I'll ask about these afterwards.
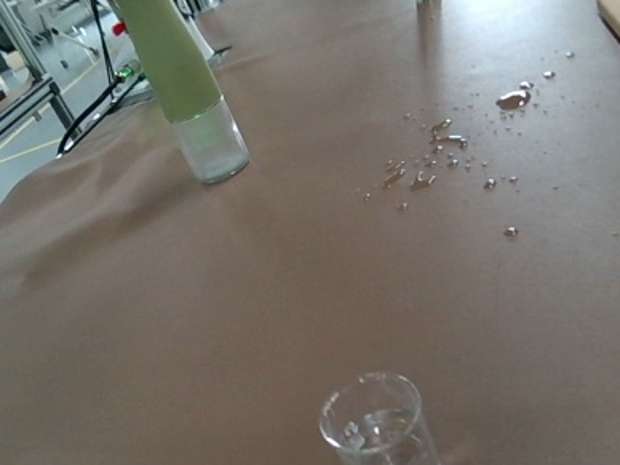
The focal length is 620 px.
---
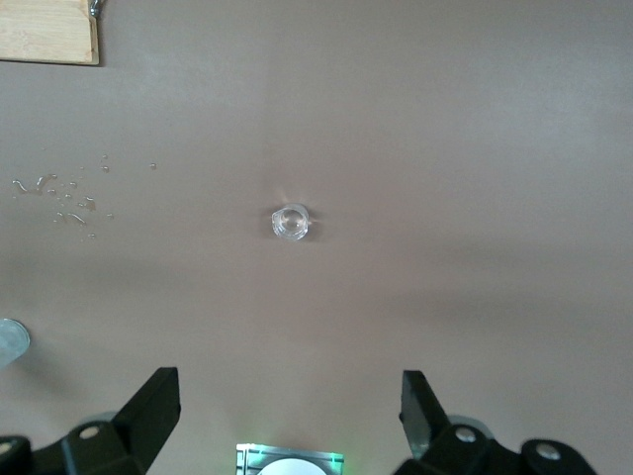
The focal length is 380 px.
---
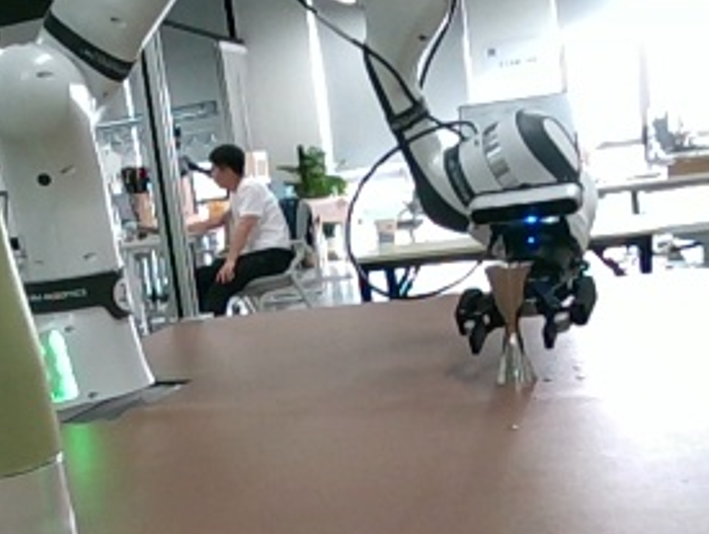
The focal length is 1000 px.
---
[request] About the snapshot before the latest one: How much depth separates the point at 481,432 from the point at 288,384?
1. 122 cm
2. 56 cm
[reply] 2
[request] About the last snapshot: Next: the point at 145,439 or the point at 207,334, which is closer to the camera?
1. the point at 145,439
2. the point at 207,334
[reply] 1
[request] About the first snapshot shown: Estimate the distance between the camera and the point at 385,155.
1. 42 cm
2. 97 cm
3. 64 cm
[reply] 3
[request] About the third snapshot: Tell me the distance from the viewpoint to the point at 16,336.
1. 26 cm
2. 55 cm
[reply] 2
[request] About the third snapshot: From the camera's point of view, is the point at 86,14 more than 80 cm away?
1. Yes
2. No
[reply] 1
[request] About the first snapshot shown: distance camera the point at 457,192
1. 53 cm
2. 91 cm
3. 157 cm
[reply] 1
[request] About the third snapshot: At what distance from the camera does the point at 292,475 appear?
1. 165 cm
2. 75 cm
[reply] 2
